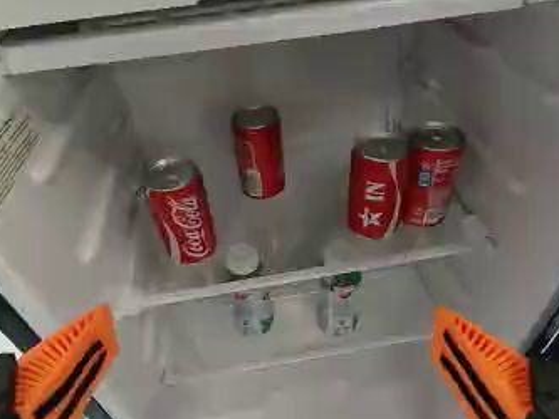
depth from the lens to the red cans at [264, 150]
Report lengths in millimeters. Close to 457 mm.
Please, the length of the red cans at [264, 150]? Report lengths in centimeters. About 11 cm, I think.
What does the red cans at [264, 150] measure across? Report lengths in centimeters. 5 cm wide.
